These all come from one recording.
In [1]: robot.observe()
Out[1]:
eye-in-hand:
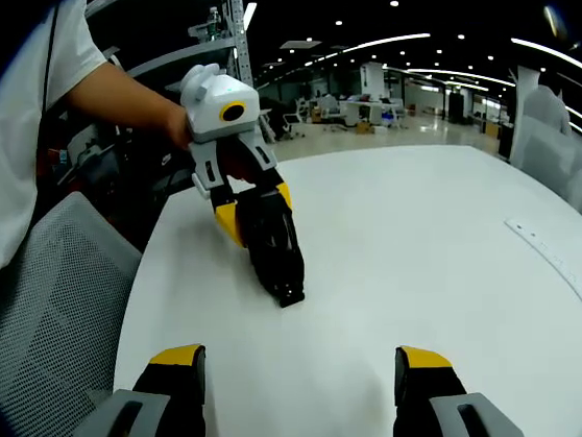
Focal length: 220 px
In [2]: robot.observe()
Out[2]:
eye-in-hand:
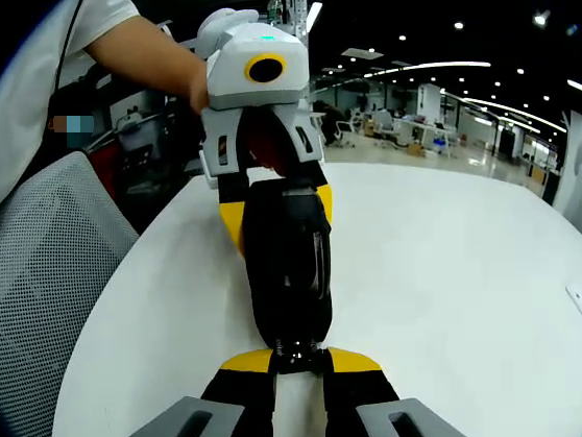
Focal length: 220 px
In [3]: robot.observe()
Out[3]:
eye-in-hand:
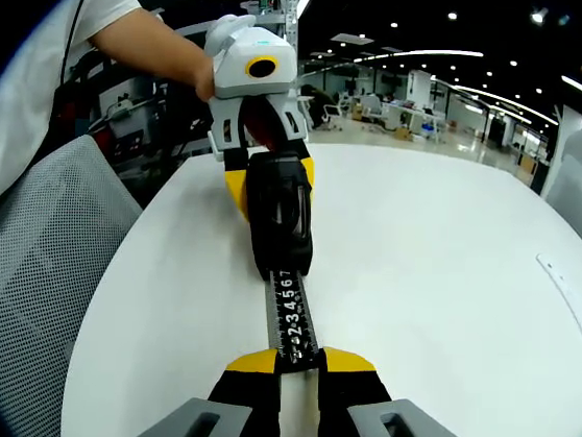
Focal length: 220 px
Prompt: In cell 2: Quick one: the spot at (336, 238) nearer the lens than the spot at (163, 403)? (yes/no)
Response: No.

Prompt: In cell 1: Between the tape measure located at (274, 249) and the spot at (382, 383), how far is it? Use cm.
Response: 15

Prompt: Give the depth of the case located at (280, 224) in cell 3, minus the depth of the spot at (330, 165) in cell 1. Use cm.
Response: -37

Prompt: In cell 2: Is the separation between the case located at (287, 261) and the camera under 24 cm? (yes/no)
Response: Yes.

